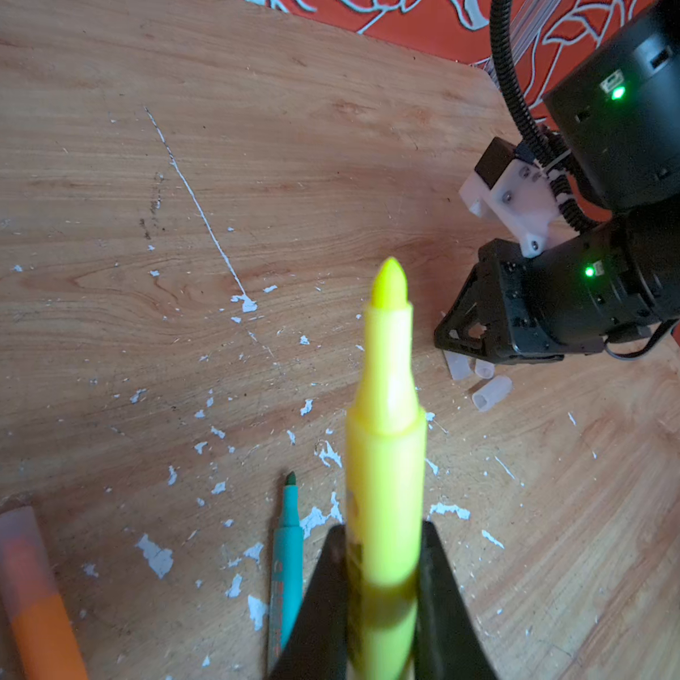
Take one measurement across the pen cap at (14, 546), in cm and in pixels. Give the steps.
True size ≈ 3.5 cm
Edges: (4, 513), (33, 605)
Size in pixels = √((33 - 4)² + (605 - 513)²) = 96 px
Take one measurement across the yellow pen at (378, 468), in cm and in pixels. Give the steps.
True size ≈ 1.3 cm
Edges: (346, 468), (423, 469)
Size in pixels = √((423 - 346)² + (469 - 468)²) = 77 px
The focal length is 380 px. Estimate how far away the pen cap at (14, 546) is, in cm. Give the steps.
Depth = focal length · true size / size in pixels = 380 · 3.5 / 96 = 13.9 cm
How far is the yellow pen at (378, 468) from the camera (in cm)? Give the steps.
Depth = focal length · true size / size in pixels = 380 · 1.3 / 77 = 6.4 cm
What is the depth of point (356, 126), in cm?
41.4
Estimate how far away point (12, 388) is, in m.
0.179
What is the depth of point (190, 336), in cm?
22.8
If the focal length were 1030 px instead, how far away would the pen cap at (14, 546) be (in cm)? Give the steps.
Depth = focal length · true size / size in pixels = 1030 · 3.5 / 96 = 37.6 cm
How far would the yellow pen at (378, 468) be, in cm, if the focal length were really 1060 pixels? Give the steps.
Depth = focal length · true size / size in pixels = 1060 · 1.3 / 77 = 17.9 cm
